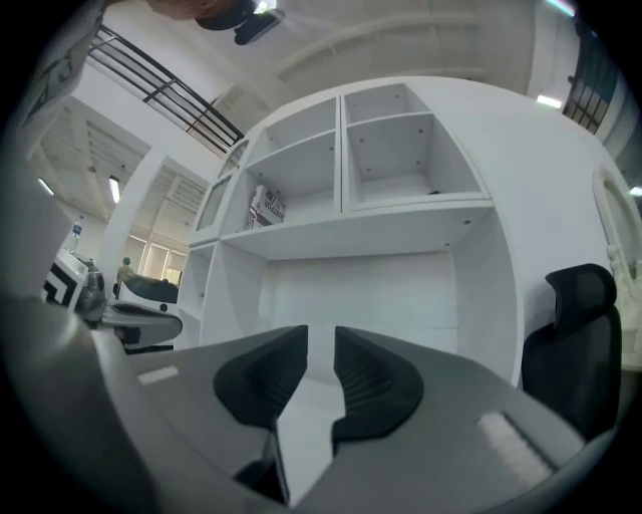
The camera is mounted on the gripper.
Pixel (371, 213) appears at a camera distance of 25.4 cm.
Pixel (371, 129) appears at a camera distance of 35.9 cm.
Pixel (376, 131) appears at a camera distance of 36.2 cm.
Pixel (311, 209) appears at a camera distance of 63.7 cm.
